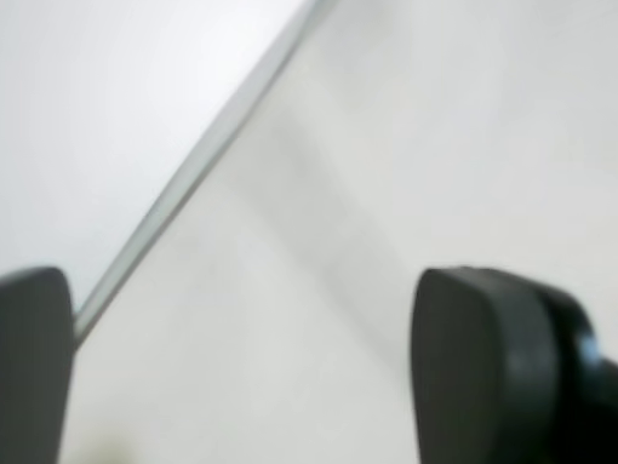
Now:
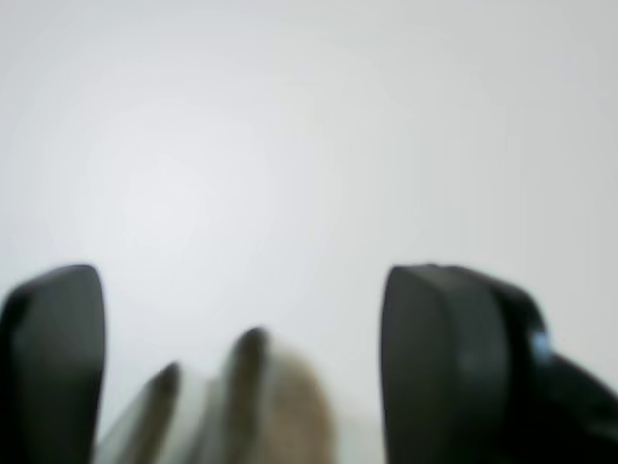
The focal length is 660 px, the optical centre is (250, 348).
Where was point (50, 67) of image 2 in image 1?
out of view
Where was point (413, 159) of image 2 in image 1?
out of view
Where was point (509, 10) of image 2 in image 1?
out of view
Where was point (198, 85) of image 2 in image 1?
out of view
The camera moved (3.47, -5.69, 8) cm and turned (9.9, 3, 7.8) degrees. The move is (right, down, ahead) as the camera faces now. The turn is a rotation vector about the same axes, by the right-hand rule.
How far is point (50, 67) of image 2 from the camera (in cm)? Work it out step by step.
Same point in image 1: out of view, so can't triangulate
Estimated depth ≈ 16.3 cm
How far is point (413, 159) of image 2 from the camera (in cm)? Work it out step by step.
Same point in image 1: out of view, so can't triangulate
Estimated depth ≈ 20.0 cm
